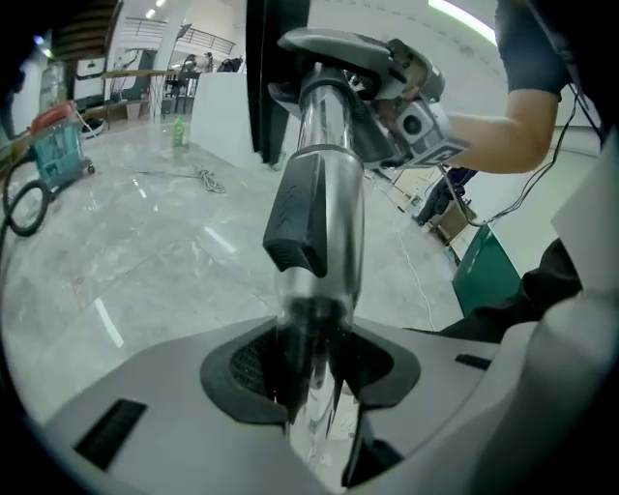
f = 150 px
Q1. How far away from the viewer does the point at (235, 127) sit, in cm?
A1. I'd estimate 67.5 cm.

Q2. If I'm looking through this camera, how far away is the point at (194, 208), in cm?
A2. I'd estimate 46.9 cm.

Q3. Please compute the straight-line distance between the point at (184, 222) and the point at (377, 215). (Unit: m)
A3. It's about 1.403 m.

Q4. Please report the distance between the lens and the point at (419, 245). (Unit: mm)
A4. Approximately 1308 mm.

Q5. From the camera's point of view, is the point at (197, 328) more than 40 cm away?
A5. No

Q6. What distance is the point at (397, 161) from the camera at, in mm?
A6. Its depth is about 125 mm.

